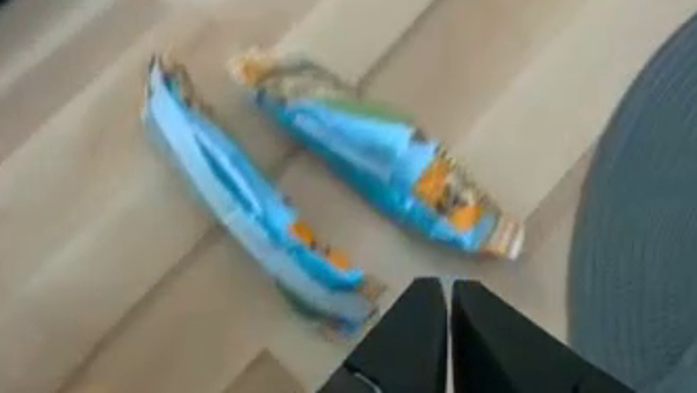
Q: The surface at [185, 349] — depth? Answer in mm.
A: about 272 mm
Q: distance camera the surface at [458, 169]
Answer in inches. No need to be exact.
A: about 11 in
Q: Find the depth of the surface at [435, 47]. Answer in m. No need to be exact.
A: about 0.30 m
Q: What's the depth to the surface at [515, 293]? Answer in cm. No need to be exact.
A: about 28 cm
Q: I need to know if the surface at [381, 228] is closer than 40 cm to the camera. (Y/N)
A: Y
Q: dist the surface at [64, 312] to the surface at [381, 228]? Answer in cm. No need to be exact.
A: about 13 cm
